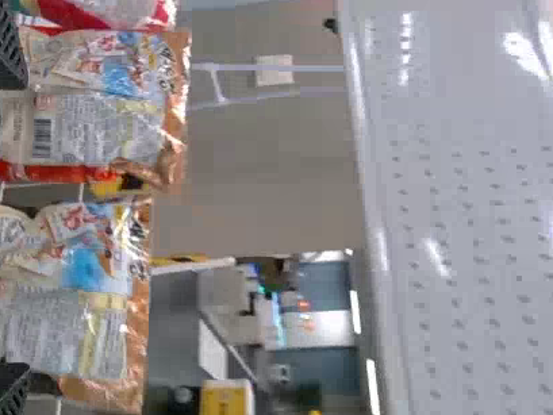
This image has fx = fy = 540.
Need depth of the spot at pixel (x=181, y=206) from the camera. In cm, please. 189.1 centimeters
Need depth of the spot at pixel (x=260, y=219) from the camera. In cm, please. 198.9 centimeters
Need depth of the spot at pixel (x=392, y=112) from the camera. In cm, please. 48.2 centimeters
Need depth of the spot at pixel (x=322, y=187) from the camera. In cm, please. 182.5 centimeters
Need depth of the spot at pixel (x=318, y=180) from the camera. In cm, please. 179.1 centimeters
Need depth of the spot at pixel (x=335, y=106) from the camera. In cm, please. 168.8 centimeters
